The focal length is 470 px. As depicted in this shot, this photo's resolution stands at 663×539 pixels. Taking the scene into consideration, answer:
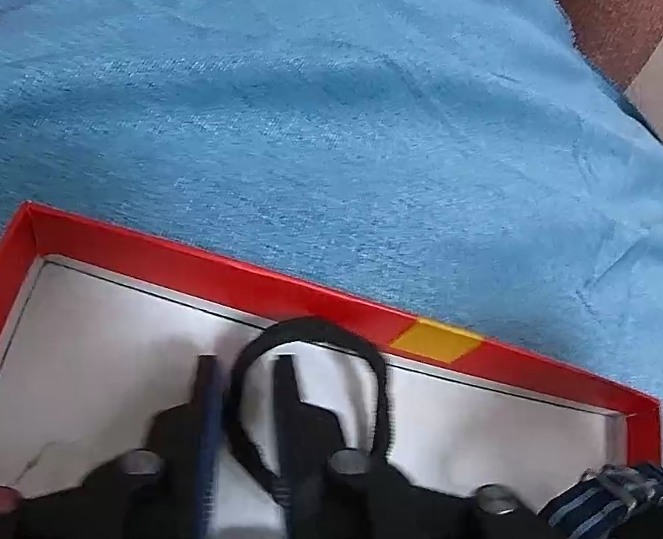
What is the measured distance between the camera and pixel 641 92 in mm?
401

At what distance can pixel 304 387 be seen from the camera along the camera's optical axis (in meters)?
0.137

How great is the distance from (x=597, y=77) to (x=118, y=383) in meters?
0.487

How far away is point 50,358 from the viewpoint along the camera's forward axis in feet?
0.362

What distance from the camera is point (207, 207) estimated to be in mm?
149

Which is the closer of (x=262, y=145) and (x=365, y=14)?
(x=262, y=145)

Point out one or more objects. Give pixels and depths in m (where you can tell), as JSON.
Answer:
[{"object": "thin black hair tie", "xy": [376, 387]}, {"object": "red-walled tray", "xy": [176, 262], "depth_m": 0.119}, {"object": "blue blanket", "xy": [254, 78], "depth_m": 0.174}]

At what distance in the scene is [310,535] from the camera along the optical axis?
7.1cm

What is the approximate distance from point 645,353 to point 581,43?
0.335 metres

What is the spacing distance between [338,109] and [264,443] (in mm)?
131

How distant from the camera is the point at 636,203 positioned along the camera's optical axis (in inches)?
11.20

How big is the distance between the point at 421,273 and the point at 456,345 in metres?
0.039

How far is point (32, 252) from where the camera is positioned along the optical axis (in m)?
0.113

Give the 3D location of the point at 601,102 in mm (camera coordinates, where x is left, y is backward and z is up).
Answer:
(-229, -329, 131)

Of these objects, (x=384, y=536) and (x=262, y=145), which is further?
(x=262, y=145)

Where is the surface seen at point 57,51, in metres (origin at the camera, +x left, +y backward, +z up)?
(0.102, -0.144, 0.084)

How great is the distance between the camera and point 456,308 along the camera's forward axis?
0.578 ft

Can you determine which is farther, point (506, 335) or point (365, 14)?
point (365, 14)
